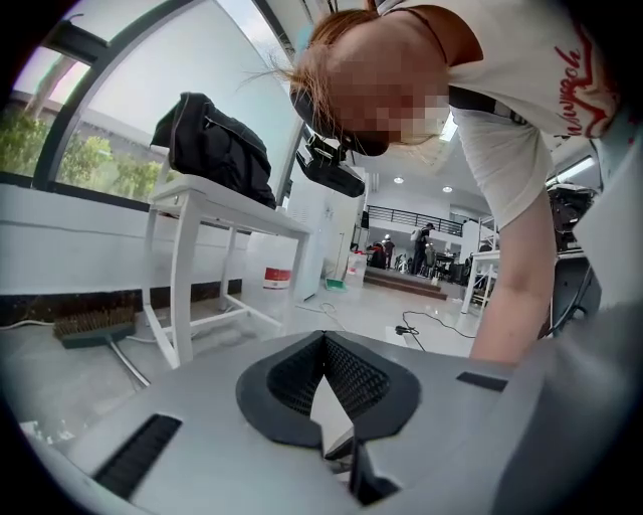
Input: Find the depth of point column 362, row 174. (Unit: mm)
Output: 2343
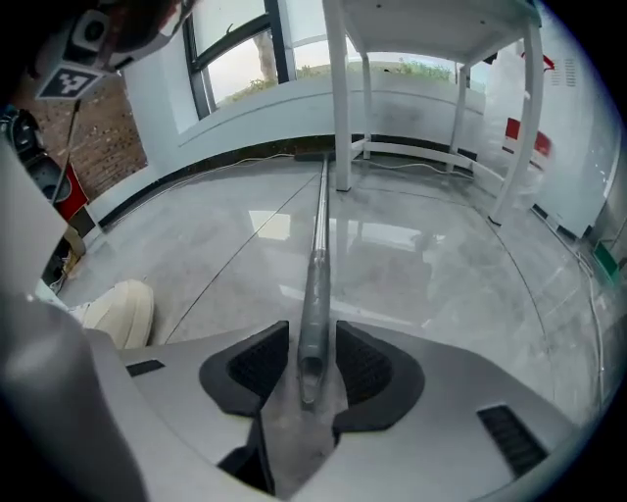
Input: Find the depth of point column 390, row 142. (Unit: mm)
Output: 536
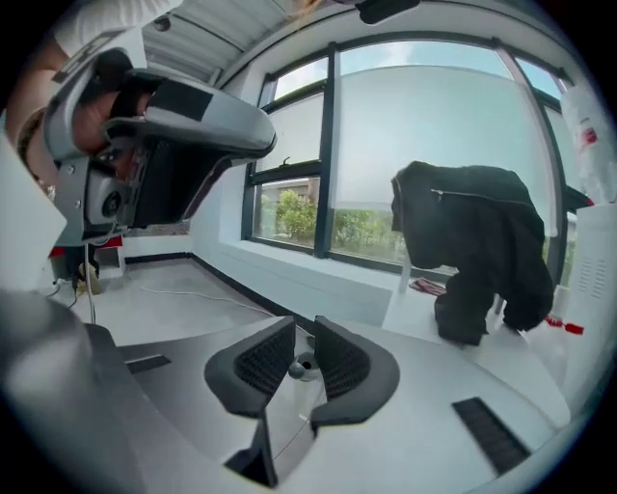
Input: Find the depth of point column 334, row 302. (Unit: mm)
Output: 695
